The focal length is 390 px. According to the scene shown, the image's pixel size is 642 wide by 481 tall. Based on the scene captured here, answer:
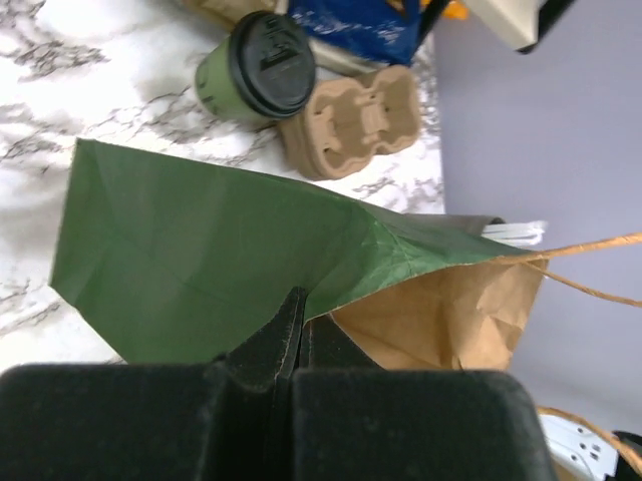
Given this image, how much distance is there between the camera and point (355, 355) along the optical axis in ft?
0.275

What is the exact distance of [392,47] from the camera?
1.613 ft

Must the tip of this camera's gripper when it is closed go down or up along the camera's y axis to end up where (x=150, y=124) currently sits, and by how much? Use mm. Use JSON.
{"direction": "up", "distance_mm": 136}

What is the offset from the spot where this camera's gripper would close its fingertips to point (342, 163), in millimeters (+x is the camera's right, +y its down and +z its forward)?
(28, -113, 304)

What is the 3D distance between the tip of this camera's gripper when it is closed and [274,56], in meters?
0.261

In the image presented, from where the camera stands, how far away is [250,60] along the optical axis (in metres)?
0.317

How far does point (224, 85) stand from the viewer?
342 millimetres

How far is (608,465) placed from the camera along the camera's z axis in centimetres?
46.5

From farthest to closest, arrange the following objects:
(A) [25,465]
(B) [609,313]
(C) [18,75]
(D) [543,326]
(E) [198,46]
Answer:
(D) [543,326]
(B) [609,313]
(E) [198,46]
(C) [18,75]
(A) [25,465]

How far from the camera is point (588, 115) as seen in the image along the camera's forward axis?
59.0 cm

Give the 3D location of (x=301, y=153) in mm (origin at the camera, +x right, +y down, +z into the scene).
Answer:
(-25, -101, 434)

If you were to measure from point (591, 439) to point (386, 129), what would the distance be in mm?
478

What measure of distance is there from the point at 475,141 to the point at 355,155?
1.160 ft

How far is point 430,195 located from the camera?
732 millimetres

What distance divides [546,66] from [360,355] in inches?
27.58

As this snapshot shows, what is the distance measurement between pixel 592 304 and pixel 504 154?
29.8 cm

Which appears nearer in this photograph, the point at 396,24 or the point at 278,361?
the point at 278,361

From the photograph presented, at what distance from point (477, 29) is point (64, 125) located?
650 millimetres

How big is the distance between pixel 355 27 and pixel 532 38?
0.196m

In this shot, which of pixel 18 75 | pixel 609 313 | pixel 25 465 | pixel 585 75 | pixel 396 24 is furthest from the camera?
pixel 609 313

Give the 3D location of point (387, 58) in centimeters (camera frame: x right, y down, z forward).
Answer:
(8.2, -23.9, 50.0)

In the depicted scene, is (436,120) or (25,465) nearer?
(25,465)

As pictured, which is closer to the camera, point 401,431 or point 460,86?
point 401,431

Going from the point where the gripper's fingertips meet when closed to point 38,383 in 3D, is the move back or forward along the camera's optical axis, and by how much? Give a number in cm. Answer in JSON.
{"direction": "back", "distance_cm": 11.6}

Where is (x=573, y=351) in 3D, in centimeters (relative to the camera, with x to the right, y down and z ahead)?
(45.6, 19.4, 71.0)

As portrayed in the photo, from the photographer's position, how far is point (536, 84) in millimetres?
629

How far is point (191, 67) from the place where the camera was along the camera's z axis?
40.3cm
